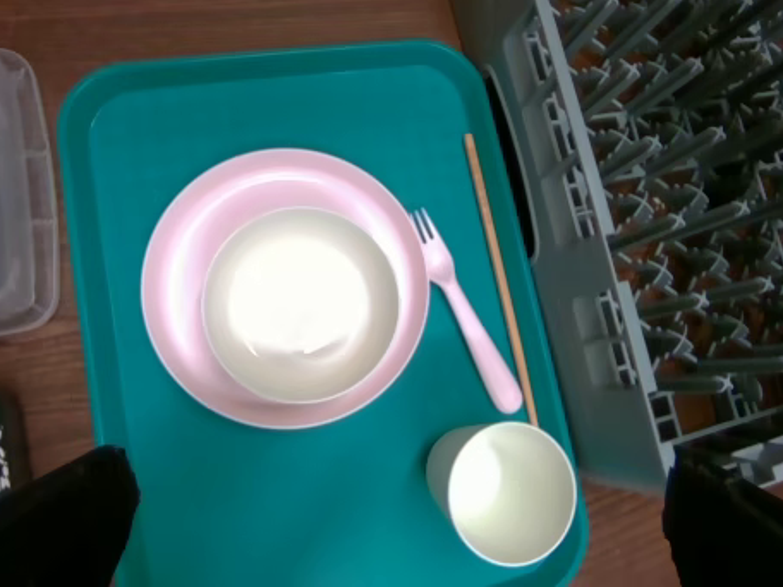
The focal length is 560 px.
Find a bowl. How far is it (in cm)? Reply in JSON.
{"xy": [299, 292], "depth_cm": 37.9}
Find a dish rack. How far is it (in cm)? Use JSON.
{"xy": [715, 105], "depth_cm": 47.1}
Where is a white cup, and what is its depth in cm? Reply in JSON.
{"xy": [500, 474], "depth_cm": 36.6}
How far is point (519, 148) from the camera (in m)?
0.401
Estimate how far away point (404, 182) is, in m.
0.414
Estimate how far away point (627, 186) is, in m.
0.445
